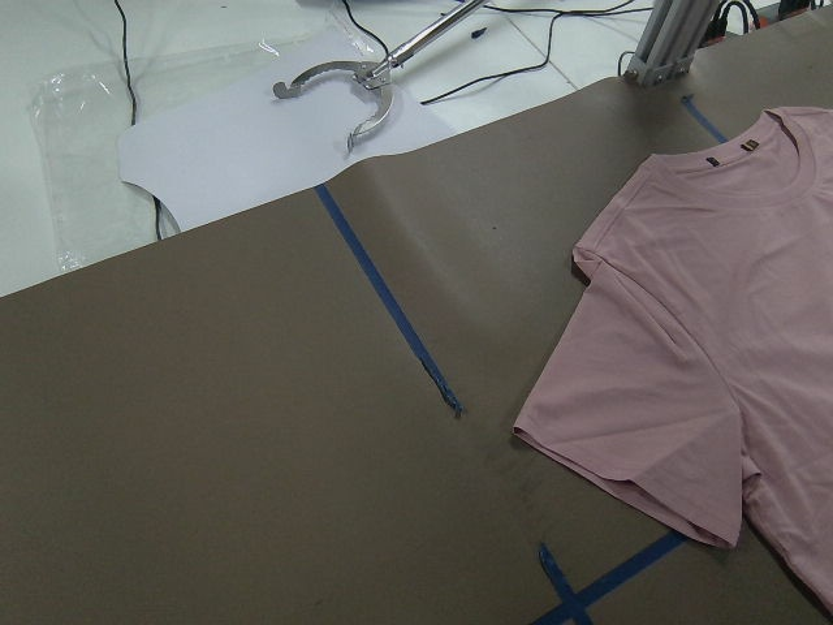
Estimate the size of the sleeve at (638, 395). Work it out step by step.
True size: about 15.6 cm
Opposite edges: (556, 348), (741, 456)
Apparent size = sqrt((741 - 556)^2 + (456 - 348)^2) = 214 px
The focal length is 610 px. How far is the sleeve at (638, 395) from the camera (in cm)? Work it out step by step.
Depth = focal length * true size / apparent size = 610 * 15.6 / 214 = 44.5 cm
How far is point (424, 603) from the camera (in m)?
0.39
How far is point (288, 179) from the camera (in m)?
0.69
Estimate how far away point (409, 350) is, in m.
0.48
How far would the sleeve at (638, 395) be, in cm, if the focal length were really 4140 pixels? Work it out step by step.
Depth = focal length * true size / apparent size = 4140 * 15.6 / 214 = 301.8 cm
